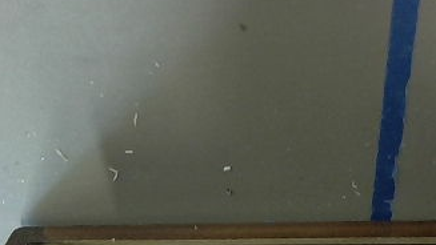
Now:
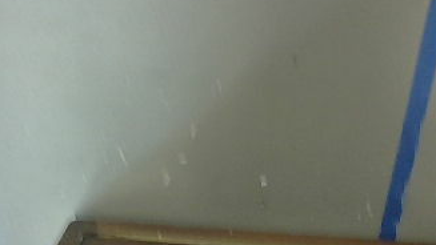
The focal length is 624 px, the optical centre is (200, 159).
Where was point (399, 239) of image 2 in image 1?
[395, 217]
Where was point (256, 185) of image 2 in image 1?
[220, 174]
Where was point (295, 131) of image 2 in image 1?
[255, 109]
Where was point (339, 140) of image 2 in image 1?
[308, 115]
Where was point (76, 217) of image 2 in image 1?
[21, 224]
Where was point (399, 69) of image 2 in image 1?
[370, 26]
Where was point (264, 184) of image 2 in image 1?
[229, 170]
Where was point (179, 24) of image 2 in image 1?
out of view
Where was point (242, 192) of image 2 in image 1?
[204, 183]
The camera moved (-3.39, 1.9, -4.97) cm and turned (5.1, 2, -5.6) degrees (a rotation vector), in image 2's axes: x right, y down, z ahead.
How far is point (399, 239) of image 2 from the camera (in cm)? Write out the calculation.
In image 1: (395, 217)
Lens distortion: small
Without the rotation = (395, 217) rotated by (-5.1, -2, 5.6) degrees = (365, 291)
Disparity in y = 291 − 239 = 52 px
Pixels from centre = 291 − 159 = 132 px
Depth = (focal length × move down − pixels from centre × move ahead) ÷ disparity = (624 × 1.9 − 132 × (-4.97)) ÷ 52 = (1185.6 − (-656.04)) ÷ 52 = 1841.64 ÷ 52 = 35.4 cm
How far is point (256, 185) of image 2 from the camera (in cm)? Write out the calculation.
In image 1: (220, 174)
Lens distortion: small
Without the rotation = (220, 174) rotated by (-5.1, -2, 5.6) degrees = (194, 231)
Disparity in x = 194 − 256 = -62 px
Pixels from centre = 194 − 200 = -6 px
Depth = (focal length × move right − pixels from centre × move ahead) ÷ disparity = (624 × (-3.39) − (-6) × (-4.97)) ÷ (-62) = (-2115.36 − 29.82) ÷ (-62) = -2145.18 ÷ (-62) = 34.6 cm
